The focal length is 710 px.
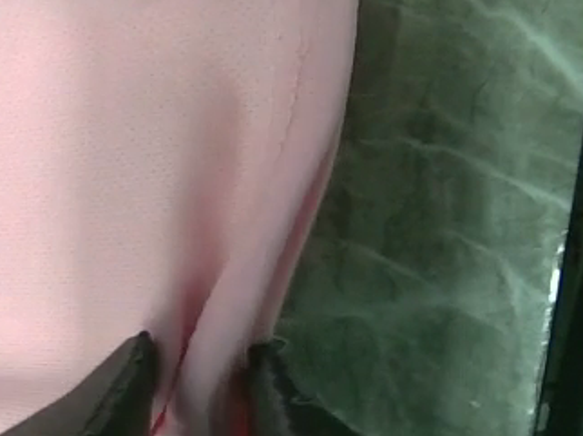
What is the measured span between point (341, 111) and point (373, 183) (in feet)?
0.054

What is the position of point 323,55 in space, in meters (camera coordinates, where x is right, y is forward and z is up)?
(0.006, 0.137, 0.030)

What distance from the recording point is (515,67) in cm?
13.7

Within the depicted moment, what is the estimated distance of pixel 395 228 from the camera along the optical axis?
5.71 inches

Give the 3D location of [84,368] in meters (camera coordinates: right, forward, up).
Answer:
(-0.048, 0.159, -0.035)

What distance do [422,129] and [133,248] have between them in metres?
0.065

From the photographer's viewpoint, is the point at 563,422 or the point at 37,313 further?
the point at 37,313

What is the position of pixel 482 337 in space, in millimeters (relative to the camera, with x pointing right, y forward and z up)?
(38, 143, -24)

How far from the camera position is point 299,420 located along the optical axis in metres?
0.098

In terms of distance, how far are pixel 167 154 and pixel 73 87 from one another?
1.08 inches

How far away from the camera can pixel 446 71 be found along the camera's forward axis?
140mm

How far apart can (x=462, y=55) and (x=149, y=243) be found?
0.241ft

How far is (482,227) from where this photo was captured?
141 mm

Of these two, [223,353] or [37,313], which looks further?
[37,313]

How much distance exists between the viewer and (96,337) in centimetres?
15.7

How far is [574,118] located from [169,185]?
3.12 inches

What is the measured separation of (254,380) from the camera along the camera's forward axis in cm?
12.9

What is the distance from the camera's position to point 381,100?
14.3 cm

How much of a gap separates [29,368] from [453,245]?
0.101 metres

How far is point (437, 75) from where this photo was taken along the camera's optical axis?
14.0 cm
